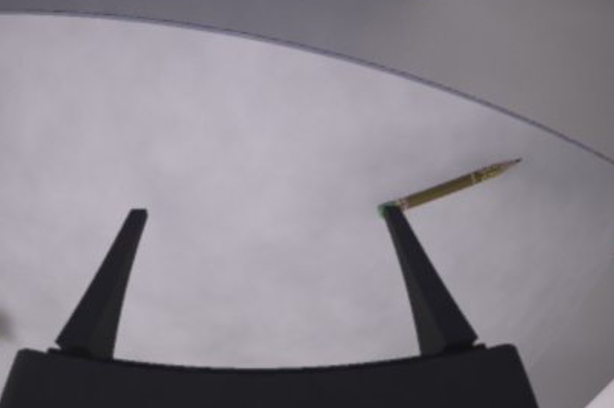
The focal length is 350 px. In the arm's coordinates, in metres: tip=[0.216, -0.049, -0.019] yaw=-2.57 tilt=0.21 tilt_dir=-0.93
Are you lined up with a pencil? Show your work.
Pencil: pixel (448, 186)
Where the gripper would land: (266, 167)
Error right in the image ≈ 0.101 m
Error up in the image ≈ -0.008 m
Image right, in the arm's axes = (cos(yaw), sin(yaw)) = (cos(-2.57), sin(-2.57)) = (-0.841, -0.541)
Image up, in the arm's axes = (-sin(yaw), cos(yaw)) = (0.541, -0.841)
Move = error right × image right + error up × image up = 0.101 × (-0.841, -0.541) + (-0.008) × (0.541, -0.841) = (-0.089, -0.048) m
Goal = tip + move = (0.216, -0.049) + (-0.089, -0.048) = (0.127, -0.097) m
Distance to move = √((-0.089)² + (-0.048)²) = 0.101 m
Lined up (within 0.02 m)? 0.101 ≥ 0.02, so no
